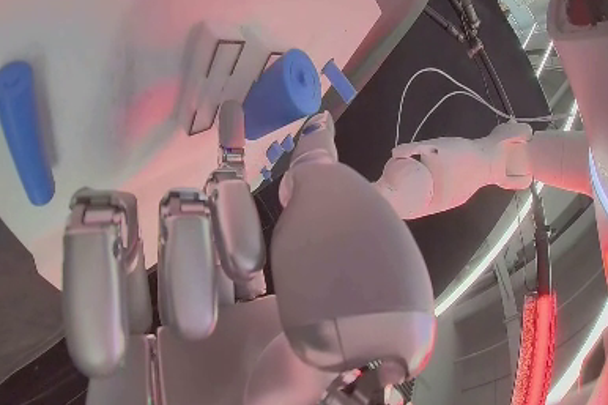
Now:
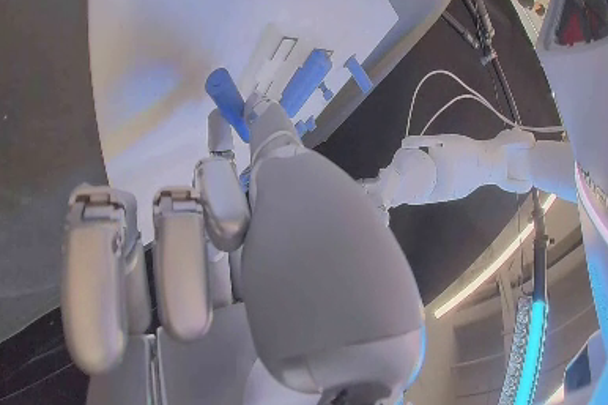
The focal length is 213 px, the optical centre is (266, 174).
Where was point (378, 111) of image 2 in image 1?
[364, 118]
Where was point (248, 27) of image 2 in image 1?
[163, 34]
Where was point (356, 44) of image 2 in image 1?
[334, 47]
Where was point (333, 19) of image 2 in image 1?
[299, 14]
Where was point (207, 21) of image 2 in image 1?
[89, 37]
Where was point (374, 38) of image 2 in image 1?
[354, 38]
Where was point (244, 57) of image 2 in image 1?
[171, 78]
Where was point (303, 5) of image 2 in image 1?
out of view
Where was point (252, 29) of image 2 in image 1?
[172, 36]
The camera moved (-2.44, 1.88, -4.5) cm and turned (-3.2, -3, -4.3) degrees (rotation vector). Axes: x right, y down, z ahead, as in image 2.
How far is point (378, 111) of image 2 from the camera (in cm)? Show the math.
Match in image 1: (364, 118)
Lens distortion: too large to triangulate
Depth ≈ 69.2 cm
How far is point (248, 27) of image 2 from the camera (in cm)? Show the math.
Match in image 1: (163, 34)
Lens distortion: too large to triangulate
Depth ≈ 12.1 cm
